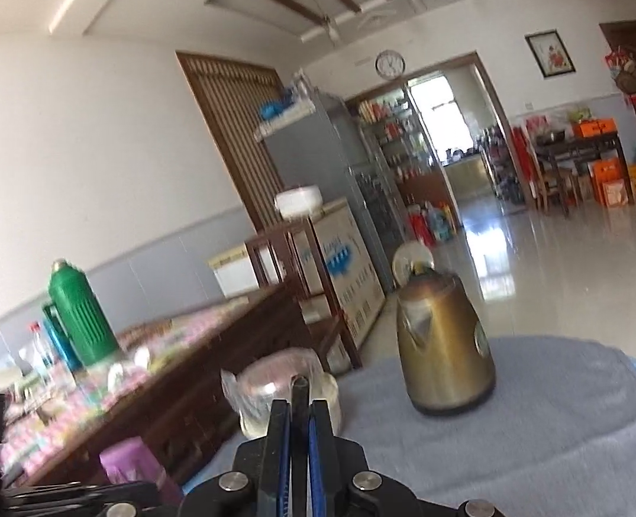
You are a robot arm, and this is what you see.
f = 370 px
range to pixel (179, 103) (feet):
7.8
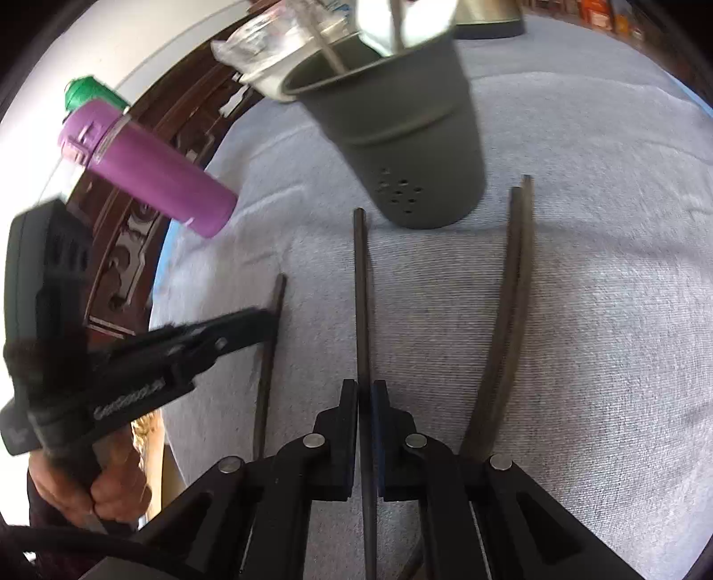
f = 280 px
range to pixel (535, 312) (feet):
0.3
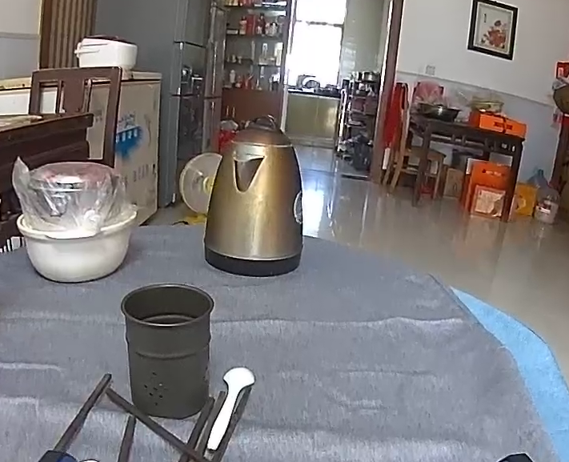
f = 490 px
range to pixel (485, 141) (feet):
13.4
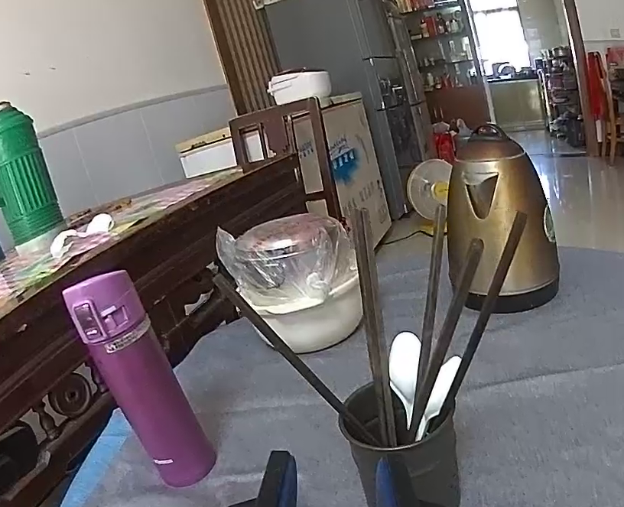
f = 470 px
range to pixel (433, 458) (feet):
0.9
